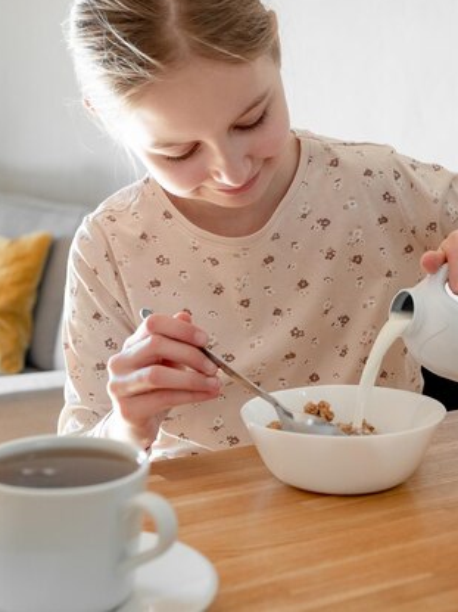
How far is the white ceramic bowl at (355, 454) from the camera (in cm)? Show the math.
Endpoints: (239, 413), (445, 413)
Real size: about 16.1 cm
Size in pixels = 445 - 239 = 206 px
Focal length: about 1150 px
Distance from the camera = focal length * real size / size in pixels = 1150 * 16.1 / 206 = 89.9 cm
